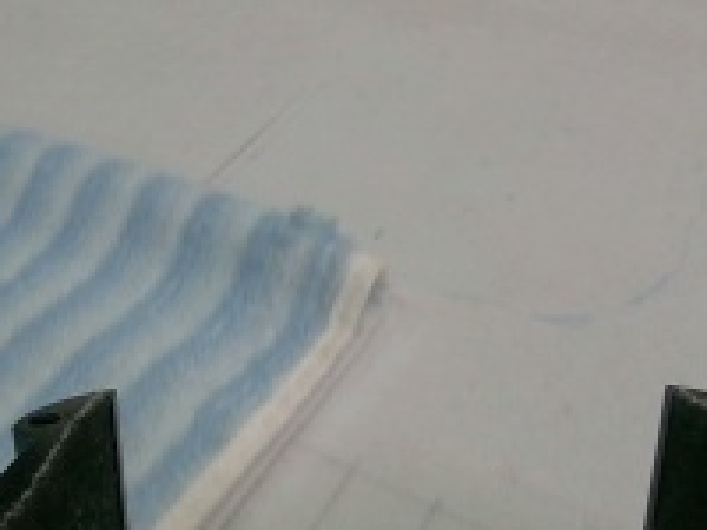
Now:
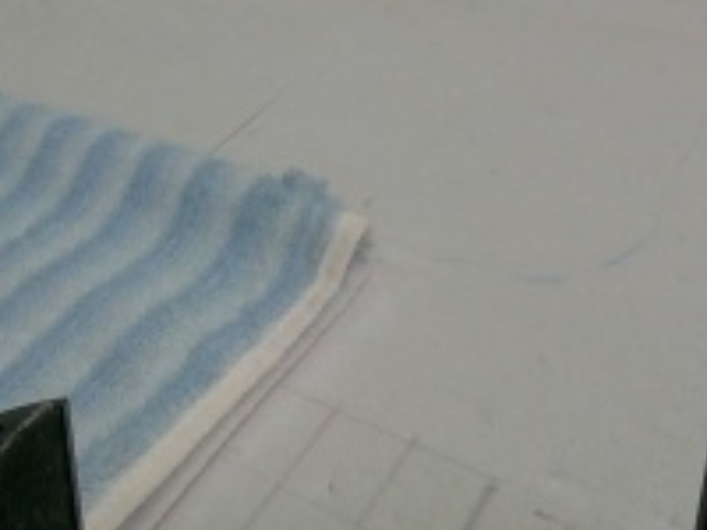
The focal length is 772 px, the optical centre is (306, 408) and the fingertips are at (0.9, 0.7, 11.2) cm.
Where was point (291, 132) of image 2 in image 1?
[294, 155]
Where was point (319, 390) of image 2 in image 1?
[335, 449]
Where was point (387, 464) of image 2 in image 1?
out of view
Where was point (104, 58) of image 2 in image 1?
[95, 77]
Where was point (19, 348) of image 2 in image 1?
[15, 406]
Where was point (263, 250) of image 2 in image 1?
[271, 295]
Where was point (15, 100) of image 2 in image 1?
[3, 126]
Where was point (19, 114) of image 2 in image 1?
[8, 142]
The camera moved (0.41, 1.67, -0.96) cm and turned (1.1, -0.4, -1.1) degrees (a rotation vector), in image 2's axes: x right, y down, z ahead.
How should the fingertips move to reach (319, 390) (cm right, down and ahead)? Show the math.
Same point in image 1: (335, 449)
Lens distortion: small
Corrected for the turn = (335, 449) rotated by (-1.1, 0.4, 1.1) degrees = (340, 464)
Parallax in y = 464 - 390 = 74 px
Pixels from centre = 464 - 408 = 56 px
Depth = (focal length · move down - pixels from centre · move ahead) / parallax = (772 · 1.67 - 56 · (-0.96)) / 74 = (1289.24 - (-53.76)) / 74 = 1343 / 74 = 18.1 cm
Right of the camera = (x - centre x) · depth / focal length = (319 - 306) · 18.1 / 772 = 0.3 cm
Down from the camera = (y - centre y) · depth / focal length = (390 - 408) · 18.1 / 772 = -0.4 cm
From the fingertips = (right, down, depth) - fingertips = (0.3, -0.4, 18.1) - (0.9, 0.7, 11.2) = (-0.6, -1.1, 6.9) cm
Is that point where the fingertips would close? no
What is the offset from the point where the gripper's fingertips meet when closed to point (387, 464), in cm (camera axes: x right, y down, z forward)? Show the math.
Same point in image 1: out of view, so can't triangulate
Depth ≈ 16.7 cm
Right of the camera = (x - centre x) · depth / focal length = (387 - 306) · 16.7 / 772 = 1.8 cm
Down from the camera = (y - centre y) · depth / focal length = (464 - 408) · 16.7 / 772 = 1.2 cm
From the fingertips = (right, down, depth) - fingertips = (1.8, 1.2, 16.7) - (0.9, 0.7, 11.2) = (0.9, 0.5, 5.5) cm
Is that point where the fingertips would close? no
